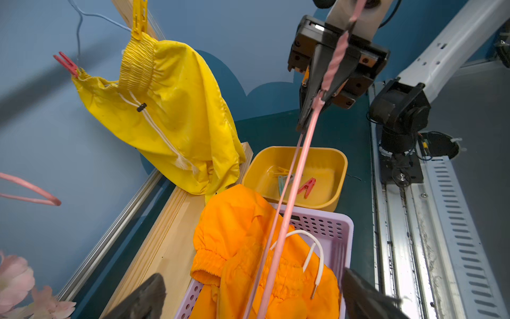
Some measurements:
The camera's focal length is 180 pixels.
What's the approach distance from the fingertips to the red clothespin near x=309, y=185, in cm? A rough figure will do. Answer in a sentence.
The along-axis distance from the fingertips to the red clothespin near x=309, y=185 works out to 33 cm.
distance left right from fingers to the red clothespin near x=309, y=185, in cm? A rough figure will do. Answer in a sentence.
Relative to the jaws, the side-to-side position of the red clothespin near x=309, y=185 is 15 cm to the right.
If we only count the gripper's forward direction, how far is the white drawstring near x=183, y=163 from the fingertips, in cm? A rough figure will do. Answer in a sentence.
The gripper's remaining advance to be level with the white drawstring near x=183, y=163 is 38 cm.
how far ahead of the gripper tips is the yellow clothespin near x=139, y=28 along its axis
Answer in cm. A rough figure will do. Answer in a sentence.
Moving straight along its axis, the tool tip reaches the level of the yellow clothespin near x=139, y=28 after 29 cm.
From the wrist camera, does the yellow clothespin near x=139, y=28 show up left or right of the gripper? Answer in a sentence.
Relative to the end effector, the yellow clothespin near x=139, y=28 falls on the left.
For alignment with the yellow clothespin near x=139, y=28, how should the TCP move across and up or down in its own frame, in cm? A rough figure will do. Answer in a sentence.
The gripper should go 18 cm to the left and 15 cm up.
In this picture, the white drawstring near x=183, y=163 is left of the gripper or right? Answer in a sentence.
With the gripper as reference, the white drawstring near x=183, y=163 sits to the left.
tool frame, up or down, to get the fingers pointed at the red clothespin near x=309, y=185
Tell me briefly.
Shift down.
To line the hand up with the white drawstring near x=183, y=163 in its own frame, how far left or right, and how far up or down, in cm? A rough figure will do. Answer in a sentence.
The gripper should go 18 cm to the left and 11 cm down.
